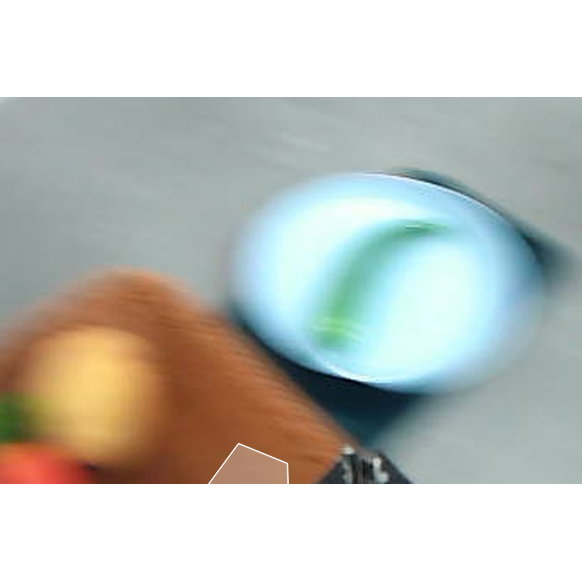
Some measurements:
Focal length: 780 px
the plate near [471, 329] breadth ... 24.5 cm
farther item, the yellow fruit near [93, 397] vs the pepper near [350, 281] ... The pepper
